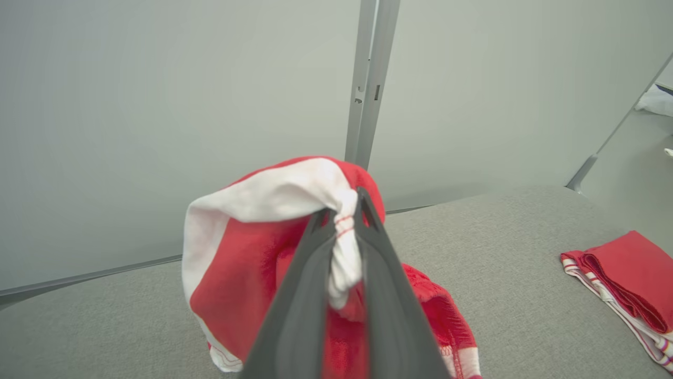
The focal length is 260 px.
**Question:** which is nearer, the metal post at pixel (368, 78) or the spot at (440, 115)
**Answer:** metal post at pixel (368, 78)

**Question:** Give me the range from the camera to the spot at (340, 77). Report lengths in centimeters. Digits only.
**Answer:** 52.2

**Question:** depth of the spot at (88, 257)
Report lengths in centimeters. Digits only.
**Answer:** 59.2

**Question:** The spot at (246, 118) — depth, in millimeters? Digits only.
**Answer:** 513

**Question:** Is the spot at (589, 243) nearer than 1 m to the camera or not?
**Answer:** yes

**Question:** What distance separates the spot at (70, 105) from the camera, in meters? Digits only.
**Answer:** 0.400

